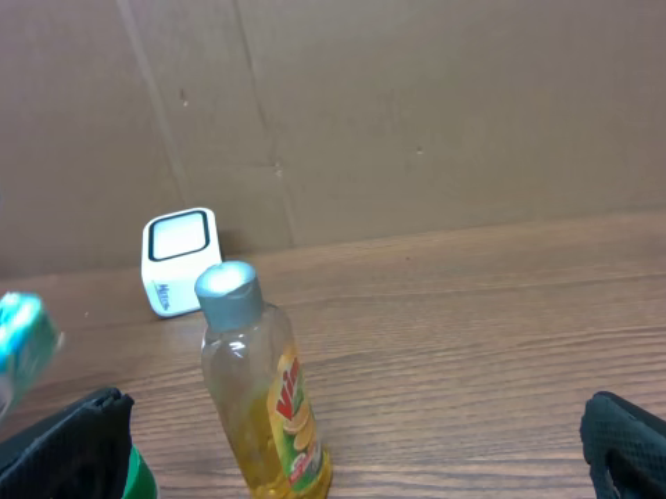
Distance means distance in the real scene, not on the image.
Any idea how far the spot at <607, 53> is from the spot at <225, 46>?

45.8 centimeters

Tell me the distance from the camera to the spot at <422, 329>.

42.8 centimeters

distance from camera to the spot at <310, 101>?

57.8 centimeters

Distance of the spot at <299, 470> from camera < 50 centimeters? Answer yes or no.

yes

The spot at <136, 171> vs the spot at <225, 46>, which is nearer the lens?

the spot at <225, 46>

